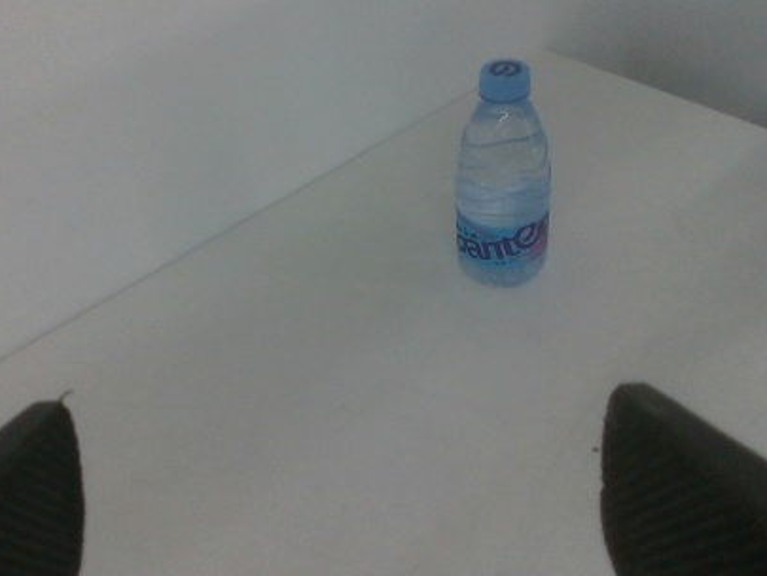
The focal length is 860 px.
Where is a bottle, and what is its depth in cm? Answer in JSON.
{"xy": [504, 179], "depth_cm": 55.2}
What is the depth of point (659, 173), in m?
0.692
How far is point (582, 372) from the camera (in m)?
0.550
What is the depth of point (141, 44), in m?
0.584
